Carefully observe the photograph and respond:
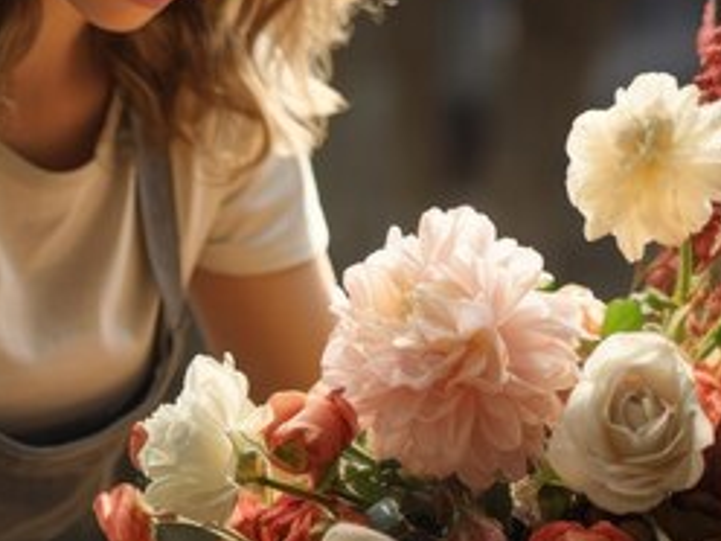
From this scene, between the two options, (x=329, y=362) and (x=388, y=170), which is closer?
(x=329, y=362)

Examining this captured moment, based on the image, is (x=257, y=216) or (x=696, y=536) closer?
(x=696, y=536)

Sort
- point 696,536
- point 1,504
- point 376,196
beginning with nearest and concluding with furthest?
point 696,536 → point 1,504 → point 376,196

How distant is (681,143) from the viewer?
1.03 metres

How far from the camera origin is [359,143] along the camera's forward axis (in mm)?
2746

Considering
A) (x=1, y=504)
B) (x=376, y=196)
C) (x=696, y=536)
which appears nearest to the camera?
(x=696, y=536)

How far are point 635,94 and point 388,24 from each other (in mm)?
1692

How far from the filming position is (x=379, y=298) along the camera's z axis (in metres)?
0.98

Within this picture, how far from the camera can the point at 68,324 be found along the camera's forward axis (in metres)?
1.52

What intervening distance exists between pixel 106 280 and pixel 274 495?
1.82 feet

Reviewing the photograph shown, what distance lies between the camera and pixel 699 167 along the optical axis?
1026 millimetres

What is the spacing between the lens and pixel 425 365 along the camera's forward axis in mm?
944

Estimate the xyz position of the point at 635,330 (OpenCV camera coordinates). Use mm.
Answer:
(127, 28, 1026)

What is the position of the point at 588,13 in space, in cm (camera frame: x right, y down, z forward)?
(27, -31, 268)

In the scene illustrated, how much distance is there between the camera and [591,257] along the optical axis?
8.25 feet

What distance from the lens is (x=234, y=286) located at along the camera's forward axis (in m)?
1.66

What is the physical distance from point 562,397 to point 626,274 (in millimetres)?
1506

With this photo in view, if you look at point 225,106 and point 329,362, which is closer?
point 329,362

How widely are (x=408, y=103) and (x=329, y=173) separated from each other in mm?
132

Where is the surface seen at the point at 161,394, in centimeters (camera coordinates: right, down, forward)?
(-15, 9, 159)

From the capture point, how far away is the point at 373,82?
2750mm

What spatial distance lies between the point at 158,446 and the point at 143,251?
1.99 ft

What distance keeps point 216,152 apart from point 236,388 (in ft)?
1.93
